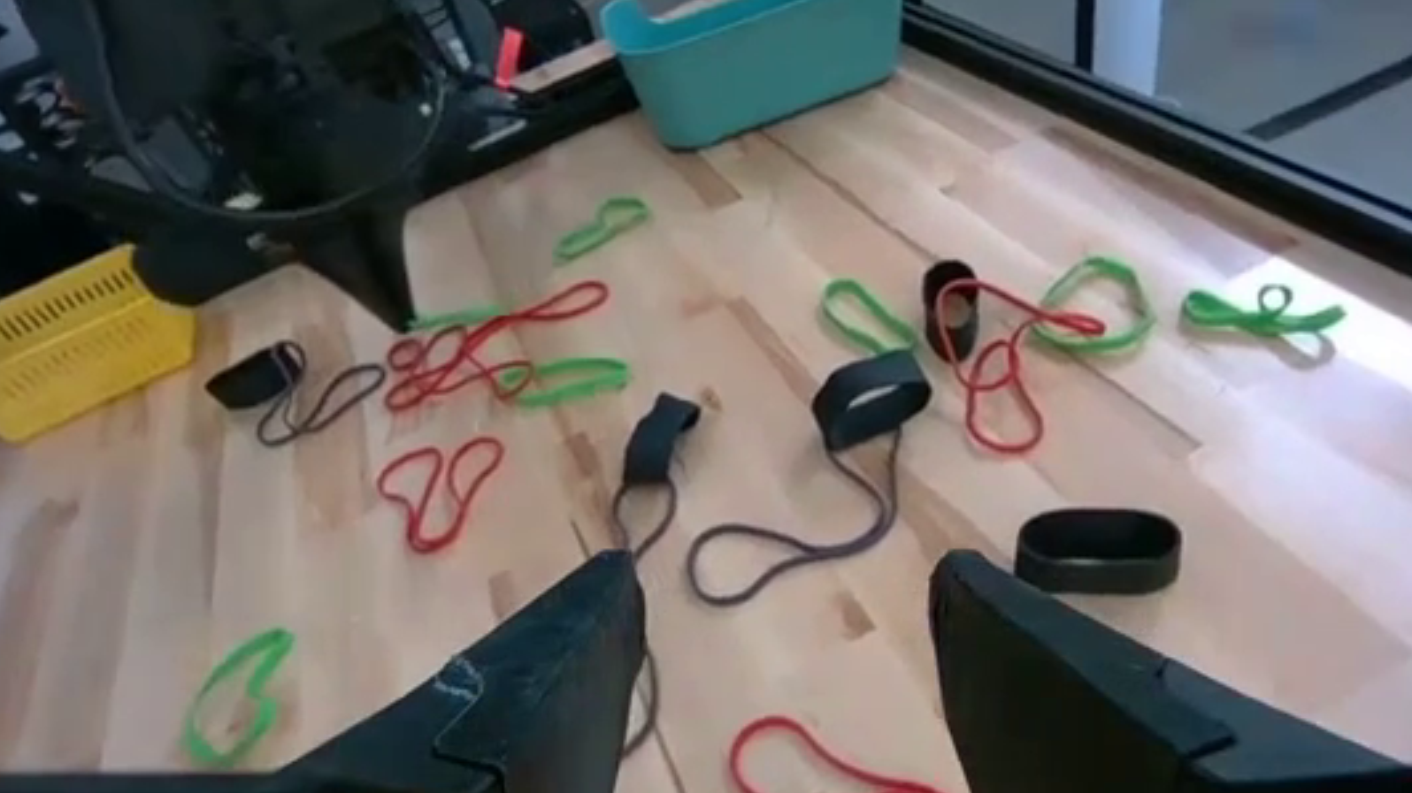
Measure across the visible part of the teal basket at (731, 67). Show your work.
Actual span ~ 18.2 cm
Edges: (629, 76), (898, 43)
Apparent span = sqrt((898 - 629)**2 + (76 - 43)**2) = 271 px
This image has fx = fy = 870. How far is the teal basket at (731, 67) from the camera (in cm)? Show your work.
Depth = focal length * actual span / apparent span = 870 * 18.2 / 271 = 58.4 cm
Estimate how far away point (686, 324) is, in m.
0.463
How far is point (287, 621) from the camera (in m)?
0.389
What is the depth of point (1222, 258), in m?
0.390
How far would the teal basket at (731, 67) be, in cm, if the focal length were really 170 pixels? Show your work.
Depth = focal length * actual span / apparent span = 170 * 18.2 / 271 = 11.4 cm
